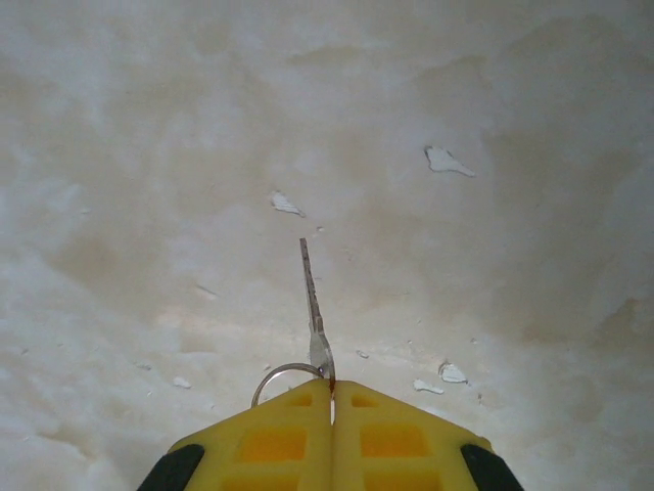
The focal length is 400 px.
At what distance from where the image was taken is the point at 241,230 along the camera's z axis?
13.7 centimetres

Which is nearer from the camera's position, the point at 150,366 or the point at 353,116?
the point at 353,116

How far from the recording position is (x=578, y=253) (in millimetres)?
124

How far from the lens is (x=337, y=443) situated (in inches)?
2.54

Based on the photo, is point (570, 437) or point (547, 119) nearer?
point (547, 119)

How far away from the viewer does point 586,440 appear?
13.7cm

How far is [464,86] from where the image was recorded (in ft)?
0.387

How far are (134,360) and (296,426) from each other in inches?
4.29

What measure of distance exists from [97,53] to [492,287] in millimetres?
150

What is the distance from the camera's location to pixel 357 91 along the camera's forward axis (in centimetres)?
12.2

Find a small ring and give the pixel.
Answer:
[278,376]

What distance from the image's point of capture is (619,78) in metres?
0.112

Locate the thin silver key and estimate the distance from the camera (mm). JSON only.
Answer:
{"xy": [313, 297], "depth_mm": 137}

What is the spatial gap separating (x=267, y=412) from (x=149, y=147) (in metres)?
0.101

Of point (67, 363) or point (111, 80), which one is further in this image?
point (67, 363)

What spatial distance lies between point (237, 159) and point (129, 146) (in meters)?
0.038

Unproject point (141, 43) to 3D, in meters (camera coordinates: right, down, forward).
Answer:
(-0.060, -0.066, 0.128)

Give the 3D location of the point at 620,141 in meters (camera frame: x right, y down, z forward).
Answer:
(0.086, -0.031, 0.116)

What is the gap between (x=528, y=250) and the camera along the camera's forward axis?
0.413 feet
